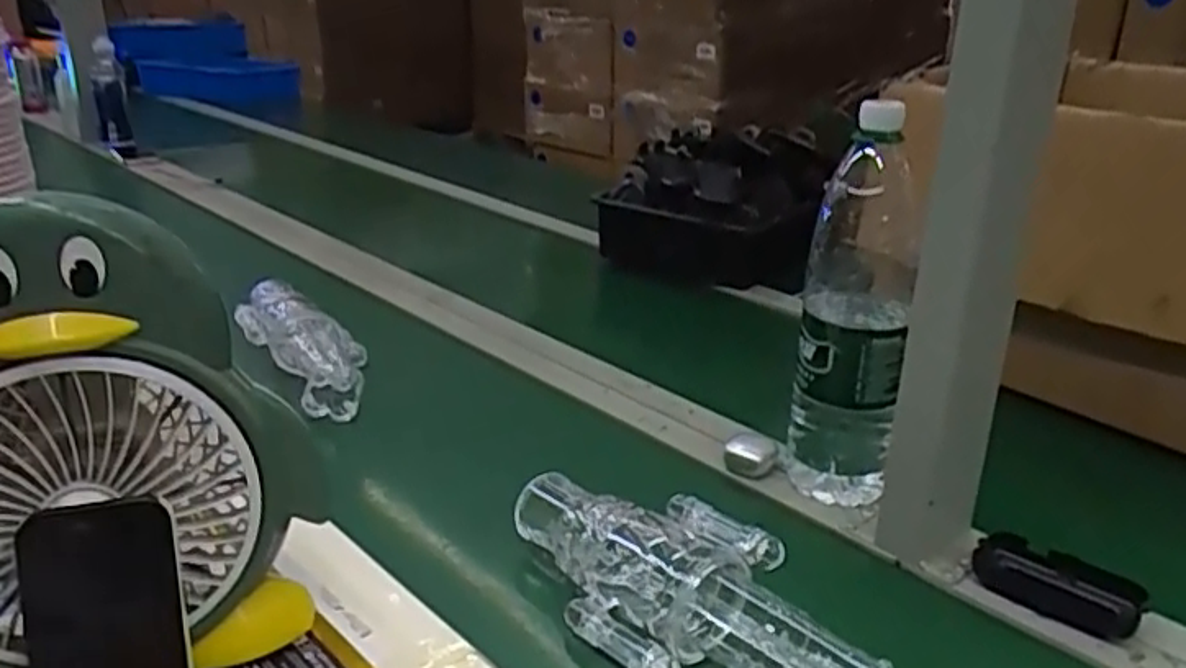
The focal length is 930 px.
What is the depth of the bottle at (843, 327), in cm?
73.1
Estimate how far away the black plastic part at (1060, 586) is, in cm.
67.2
